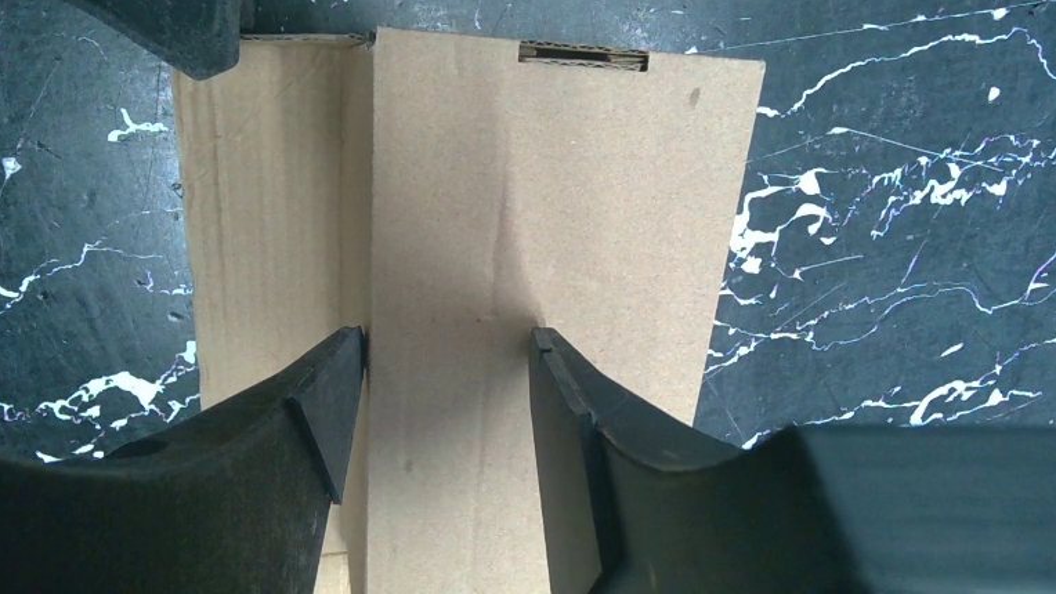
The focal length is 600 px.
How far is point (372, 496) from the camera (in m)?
0.156
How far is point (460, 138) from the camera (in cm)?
13.1
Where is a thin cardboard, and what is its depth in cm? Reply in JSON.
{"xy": [535, 213], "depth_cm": 14.0}
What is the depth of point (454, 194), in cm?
13.5
